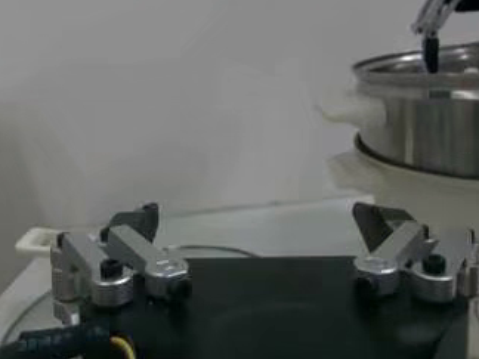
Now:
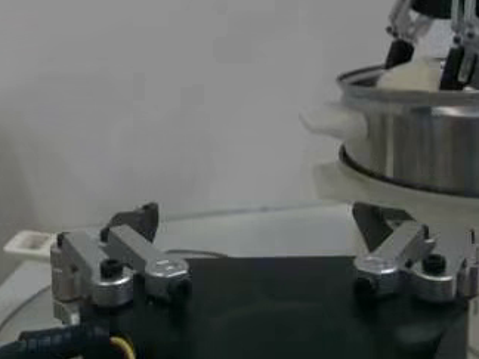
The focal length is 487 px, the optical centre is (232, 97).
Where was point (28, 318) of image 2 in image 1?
[42, 315]
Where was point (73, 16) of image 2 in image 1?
[77, 11]
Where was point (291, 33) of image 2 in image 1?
[299, 23]
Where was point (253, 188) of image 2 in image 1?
[262, 181]
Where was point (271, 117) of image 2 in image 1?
[279, 109]
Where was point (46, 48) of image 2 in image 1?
[50, 43]
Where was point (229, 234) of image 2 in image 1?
[240, 227]
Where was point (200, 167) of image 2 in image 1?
[208, 161]
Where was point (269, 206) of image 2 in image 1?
[279, 199]
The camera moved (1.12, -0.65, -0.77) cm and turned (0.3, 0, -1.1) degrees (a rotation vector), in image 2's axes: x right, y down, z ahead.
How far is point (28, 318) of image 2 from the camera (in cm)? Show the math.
In image 1: (42, 315)
Lens distortion: small
With the camera's turn undone = (42, 315) rotated by (-0.3, 0, 1.1) degrees = (37, 314)
Shift in x = 37 - 28 = 9 px, too small to triangulate
Depth ~ 50.5 cm
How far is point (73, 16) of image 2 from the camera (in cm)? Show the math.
In image 1: (77, 11)
Lens distortion: small
With the camera's turn undone = (77, 11) rotated by (-0.3, 0, 1.1) degrees = (79, 11)
Shift in x = 79 - 73 = 6 px, too small to triangulate
Depth ~ 69.7 cm
